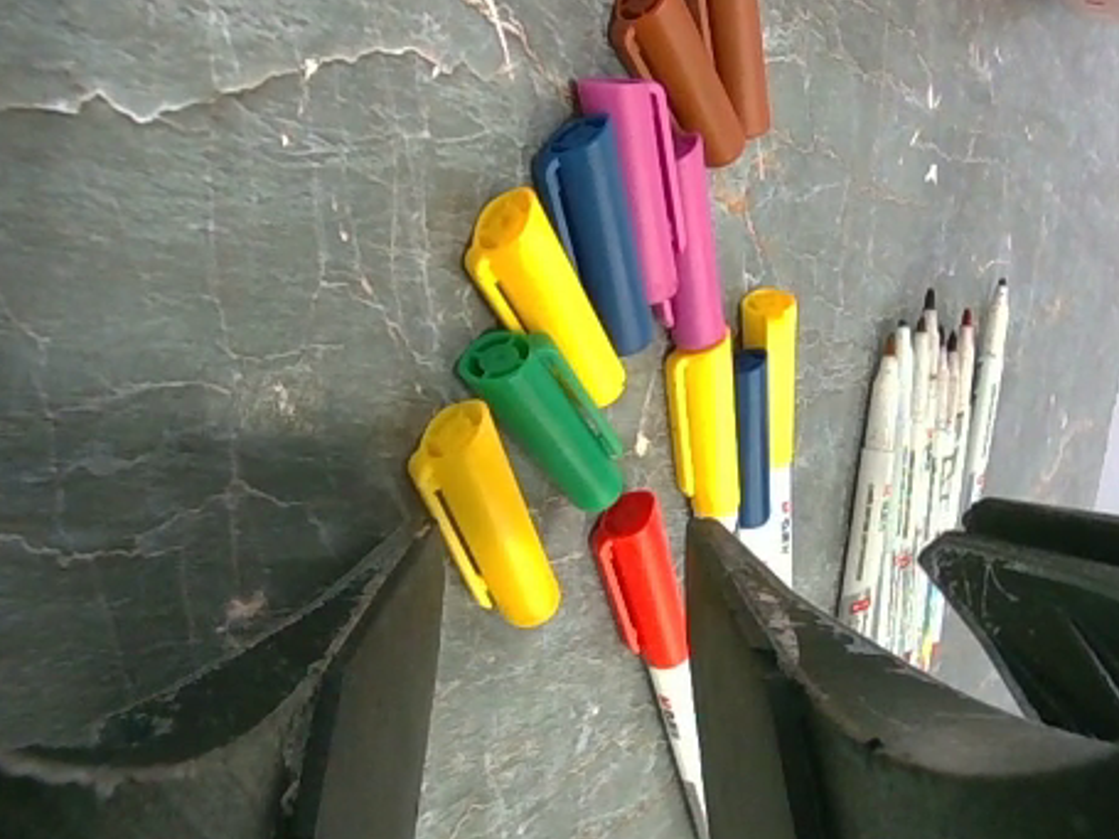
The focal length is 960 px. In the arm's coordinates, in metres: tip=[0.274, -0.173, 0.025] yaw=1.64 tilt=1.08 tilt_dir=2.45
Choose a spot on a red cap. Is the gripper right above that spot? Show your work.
Red cap: pixel (633, 552)
Where the gripper would land: (522, 532)
Offset right in the picture ≈ 0.034 m
Offset up in the picture ≈ -0.013 m
Picture right, in the arm's axes = (cos(yaw), sin(yaw)) = (cos(1.64), sin(1.64)) = (-0.069, 0.998)
Picture up, in the arm's axes = (-sin(yaw), cos(yaw)) = (-0.998, -0.069)
Move = offset right × picture right + offset up × picture up = 0.034 × (-0.069, 0.998) + (-0.013) × (-0.998, -0.069) = (0.011, 0.035) m
Goal = tip + move = (0.274, -0.173) + (0.011, 0.035) = (0.285, -0.138) m
Distance to move = √(0.011² + 0.035²) = 0.037 m
Lined up (within 0.02 m)? 0.037 ≥ 0.02, so no
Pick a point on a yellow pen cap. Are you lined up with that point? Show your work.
Yellow pen cap: pixel (517, 264)
Where the gripper would land: (522, 532)
Offset right in the picture ≈ -0.002 m
Offset up in the picture ≈ 0.042 m
Picture right, in the arm's axes = (cos(yaw), sin(yaw)) = (cos(1.64), sin(1.64)) = (-0.069, 0.998)
Picture up, in the arm's axes = (-sin(yaw), cos(yaw)) = (-0.998, -0.069)
Move = offset right × picture right + offset up × picture up = -0.002 × (-0.069, 0.998) + 0.042 × (-0.998, -0.069) = (-0.042, -0.005) m
Goal = tip + move = (0.274, -0.173) + (-0.042, -0.005) = (0.232, -0.178) m
Distance to move = √((-0.042)² + (-0.005)²) = 0.042 m
Lined up (within 0.02 m)? 0.042 ≥ 0.02, so no
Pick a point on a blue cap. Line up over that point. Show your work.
Blue cap: pixel (576, 173)
Where the gripper would land: (522, 532)
Offset right in the picture ≈ 0.015 m
Offset up in the picture ≈ 0.056 m
Picture right, in the arm's axes = (cos(yaw), sin(yaw)) = (cos(1.64), sin(1.64)) = (-0.069, 0.998)
Picture up, in the arm's axes = (-sin(yaw), cos(yaw)) = (-0.998, -0.069)
Move = offset right × picture right + offset up × picture up = 0.015 × (-0.069, 0.998) + 0.056 × (-0.998, -0.069) = (-0.057, 0.011) m
Goal = tip + move = (0.274, -0.173) + (-0.057, 0.011) = (0.217, -0.162) m
Distance to move = √((-0.057)² + 0.011²) = 0.058 m
Lined up before moving (within 0.02 m)? 0.058 ≥ 0.02, so no
